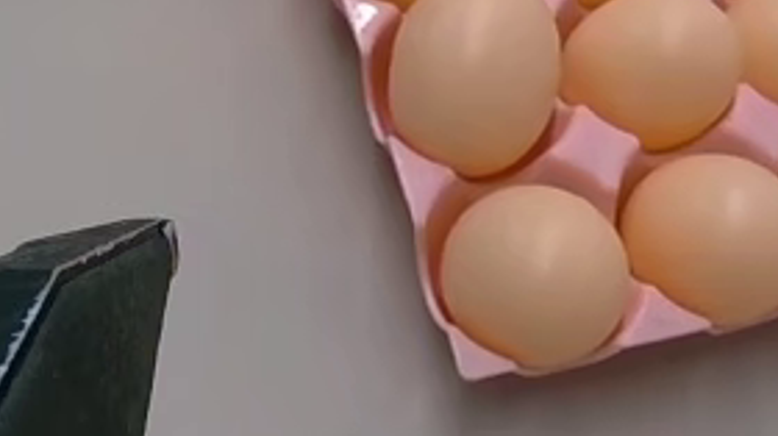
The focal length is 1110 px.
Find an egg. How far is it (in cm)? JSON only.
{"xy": [532, 270], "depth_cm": 22.3}
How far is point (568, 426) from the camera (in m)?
0.245
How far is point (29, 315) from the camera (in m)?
0.070
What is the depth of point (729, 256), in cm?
23.6
